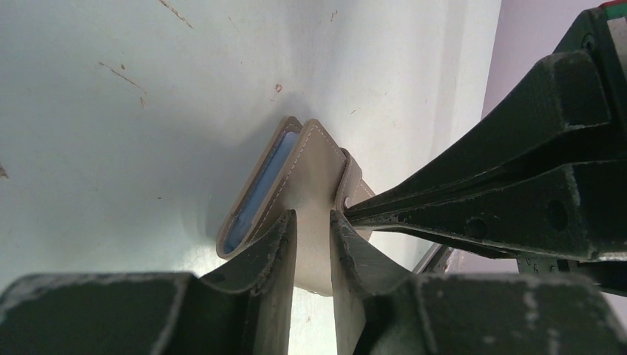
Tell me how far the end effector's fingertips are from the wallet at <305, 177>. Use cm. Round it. Roughly 2 centimeters
